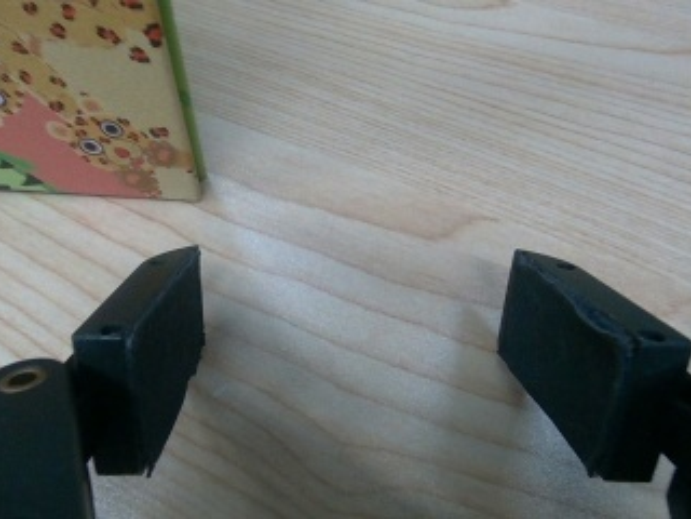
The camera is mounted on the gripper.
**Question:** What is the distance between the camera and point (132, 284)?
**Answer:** 7.5 cm

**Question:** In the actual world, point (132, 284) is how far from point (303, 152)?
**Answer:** 7.2 cm

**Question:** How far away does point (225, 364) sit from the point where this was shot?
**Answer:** 10.4 cm

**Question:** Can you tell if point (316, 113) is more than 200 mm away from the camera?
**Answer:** no

